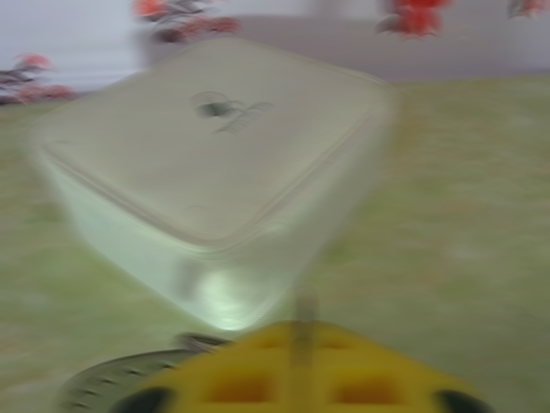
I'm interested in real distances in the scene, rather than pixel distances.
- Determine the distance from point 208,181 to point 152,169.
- approx. 43 millimetres
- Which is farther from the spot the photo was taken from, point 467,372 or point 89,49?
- point 89,49
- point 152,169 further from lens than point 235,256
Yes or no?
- yes
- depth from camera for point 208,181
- approx. 295 millimetres
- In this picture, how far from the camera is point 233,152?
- approx. 320 millimetres
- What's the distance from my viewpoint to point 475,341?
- approx. 304 millimetres
